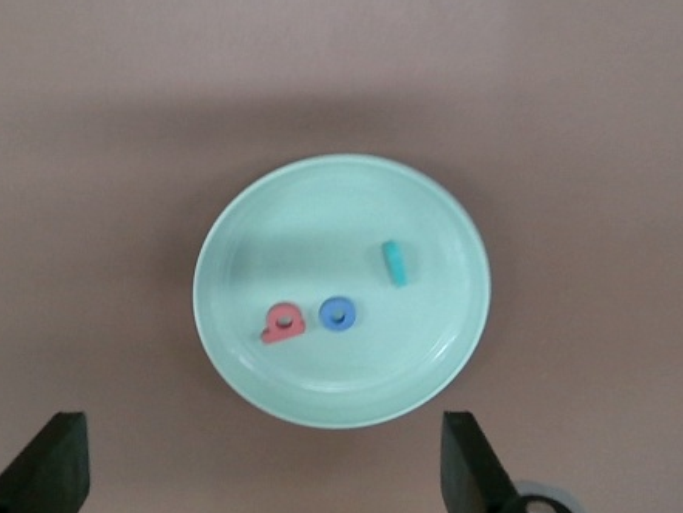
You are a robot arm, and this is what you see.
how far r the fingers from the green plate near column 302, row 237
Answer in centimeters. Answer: 24.8 centimetres
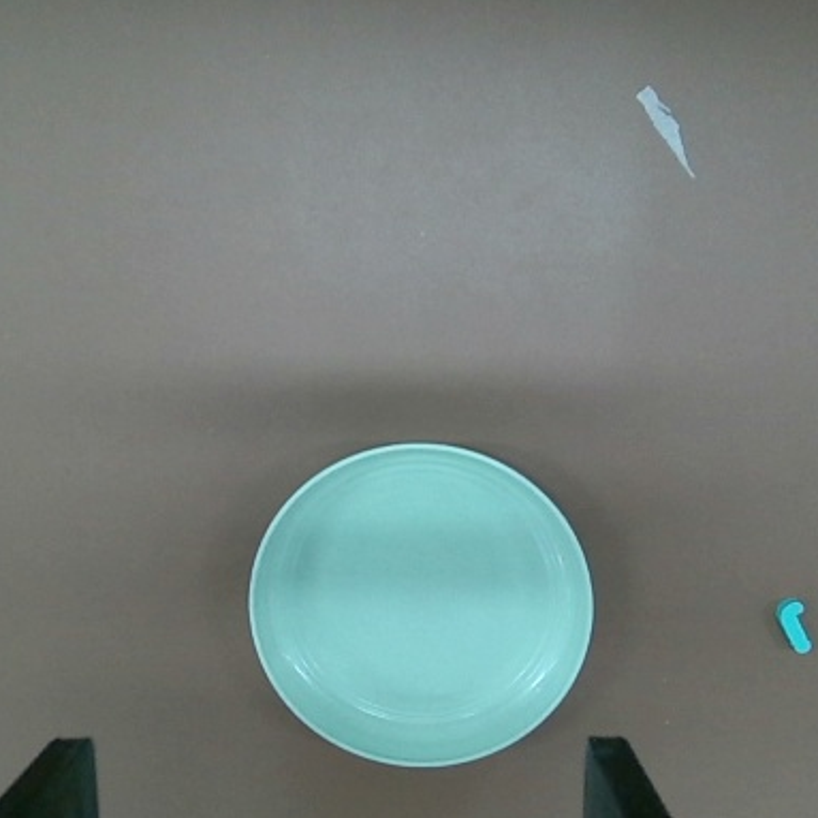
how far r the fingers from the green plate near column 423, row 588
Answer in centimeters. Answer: 33.5 centimetres
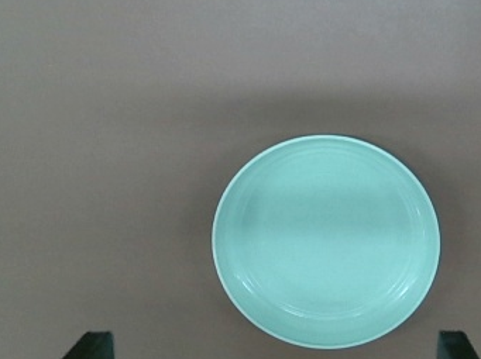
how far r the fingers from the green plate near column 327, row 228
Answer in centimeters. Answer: 33.2 centimetres
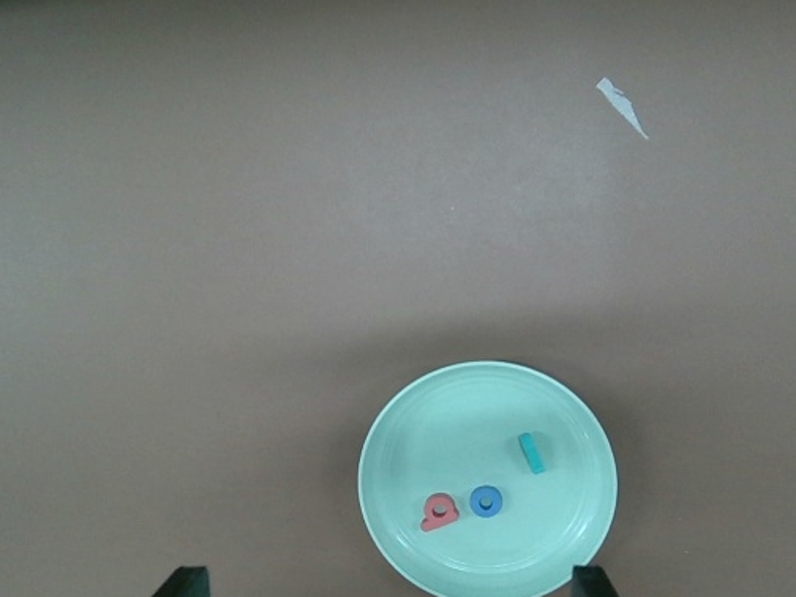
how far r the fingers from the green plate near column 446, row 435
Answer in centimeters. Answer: 32.3 centimetres
